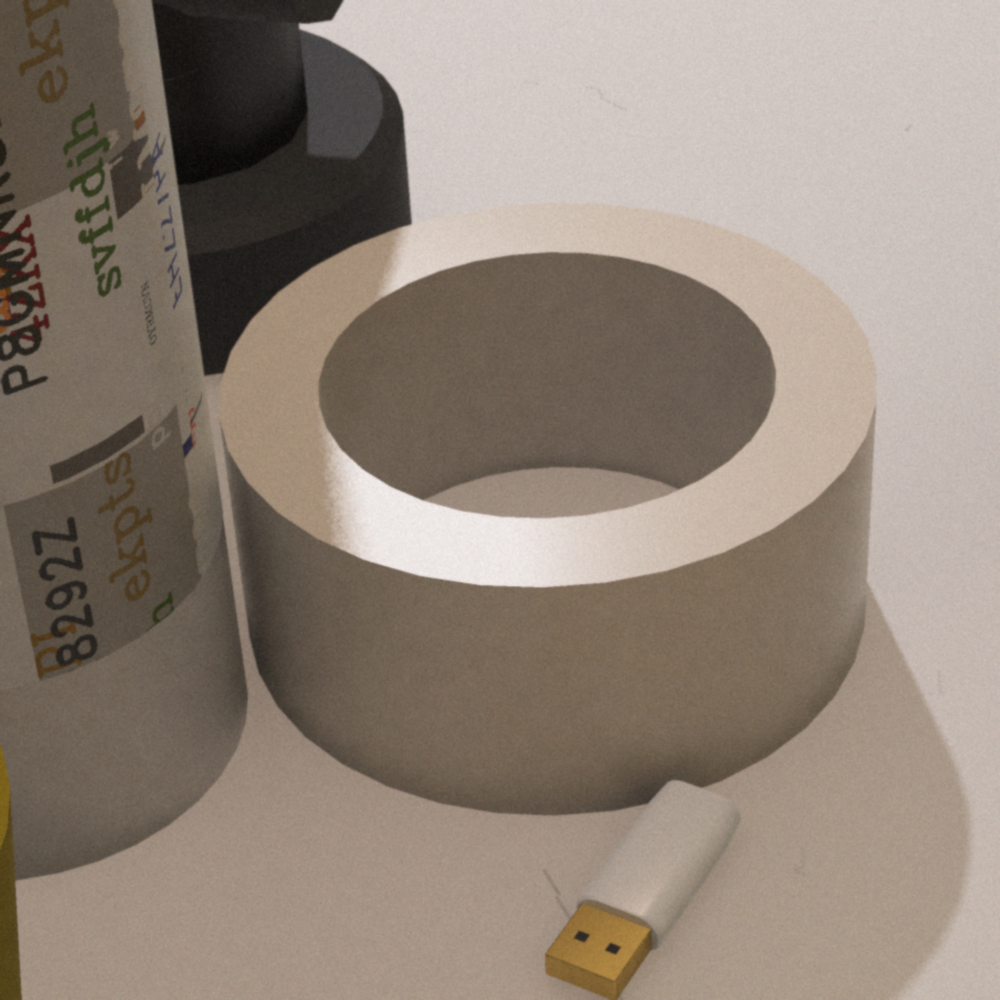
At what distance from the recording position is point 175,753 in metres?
0.42

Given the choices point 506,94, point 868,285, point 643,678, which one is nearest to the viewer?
point 643,678

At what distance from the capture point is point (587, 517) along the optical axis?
0.41m

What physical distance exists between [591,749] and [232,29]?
16.8cm

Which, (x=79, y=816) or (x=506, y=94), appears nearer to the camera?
(x=79, y=816)

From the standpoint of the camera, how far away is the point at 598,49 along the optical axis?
2.053 ft

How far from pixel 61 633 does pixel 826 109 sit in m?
0.27

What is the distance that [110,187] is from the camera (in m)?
0.36

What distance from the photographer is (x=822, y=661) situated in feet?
1.43

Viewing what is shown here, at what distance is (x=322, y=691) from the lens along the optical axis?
0.43 meters

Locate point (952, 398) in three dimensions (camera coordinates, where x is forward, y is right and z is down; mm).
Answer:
(510, 87, -20)

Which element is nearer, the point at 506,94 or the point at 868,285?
the point at 868,285

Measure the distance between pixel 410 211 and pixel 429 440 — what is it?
0.09 m

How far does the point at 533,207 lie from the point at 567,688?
4.31 inches

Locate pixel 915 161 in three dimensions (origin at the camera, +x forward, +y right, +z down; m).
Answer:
(0.579, 0.091, -0.074)

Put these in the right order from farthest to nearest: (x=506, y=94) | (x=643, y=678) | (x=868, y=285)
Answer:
(x=506, y=94), (x=868, y=285), (x=643, y=678)

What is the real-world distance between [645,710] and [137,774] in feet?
0.27

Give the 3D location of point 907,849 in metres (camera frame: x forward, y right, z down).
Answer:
(0.416, 0.064, 0.055)

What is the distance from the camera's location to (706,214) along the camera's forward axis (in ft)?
1.86

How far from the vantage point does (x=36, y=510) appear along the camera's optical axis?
14.90 inches

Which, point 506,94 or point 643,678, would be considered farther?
point 506,94

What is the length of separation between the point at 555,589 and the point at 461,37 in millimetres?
268

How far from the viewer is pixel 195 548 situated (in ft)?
1.34
